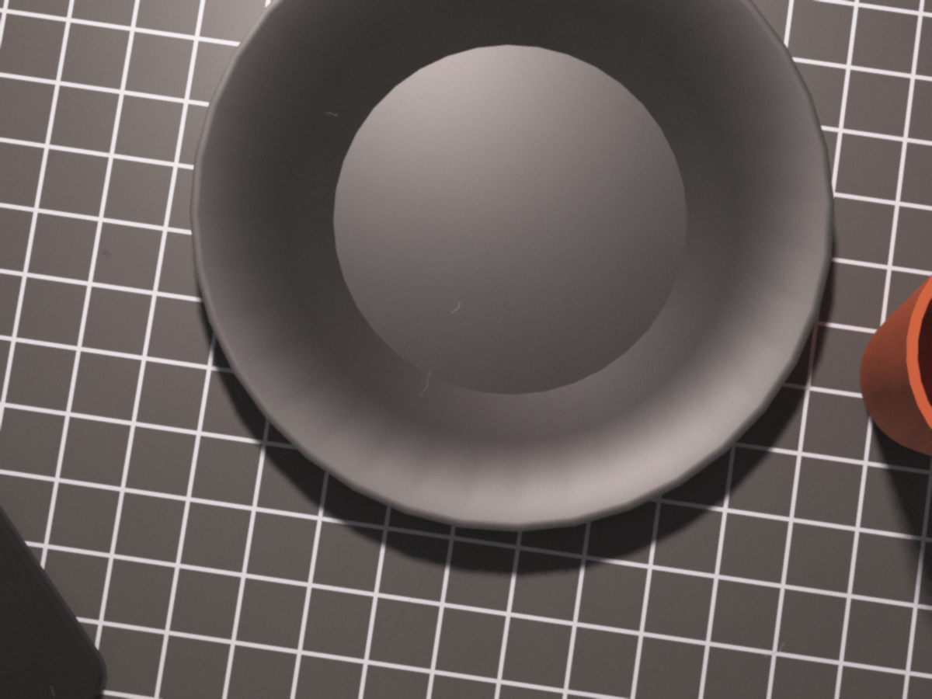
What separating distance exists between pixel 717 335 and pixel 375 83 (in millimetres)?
138

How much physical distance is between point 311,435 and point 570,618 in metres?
0.102

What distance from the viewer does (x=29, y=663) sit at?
0.493m

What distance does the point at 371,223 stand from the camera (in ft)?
1.672

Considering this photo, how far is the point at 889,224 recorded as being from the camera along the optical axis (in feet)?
1.686

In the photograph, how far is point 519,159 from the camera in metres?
0.511

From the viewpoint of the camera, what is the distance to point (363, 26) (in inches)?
19.94

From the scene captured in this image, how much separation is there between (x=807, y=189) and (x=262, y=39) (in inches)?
7.02

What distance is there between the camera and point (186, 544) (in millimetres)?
504

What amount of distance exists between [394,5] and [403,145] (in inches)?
1.77

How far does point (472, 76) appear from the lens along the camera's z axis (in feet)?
1.686

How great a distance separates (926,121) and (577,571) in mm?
187

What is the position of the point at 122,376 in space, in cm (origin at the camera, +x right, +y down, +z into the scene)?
(-11.2, 0.9, 50.9)

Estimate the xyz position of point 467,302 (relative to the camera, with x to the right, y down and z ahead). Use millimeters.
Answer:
(1, -15, 507)

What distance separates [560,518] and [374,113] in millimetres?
145

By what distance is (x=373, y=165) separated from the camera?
0.511m

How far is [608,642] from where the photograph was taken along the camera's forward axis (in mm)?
502

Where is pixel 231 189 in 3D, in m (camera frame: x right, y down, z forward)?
(-0.074, -0.051, 0.495)
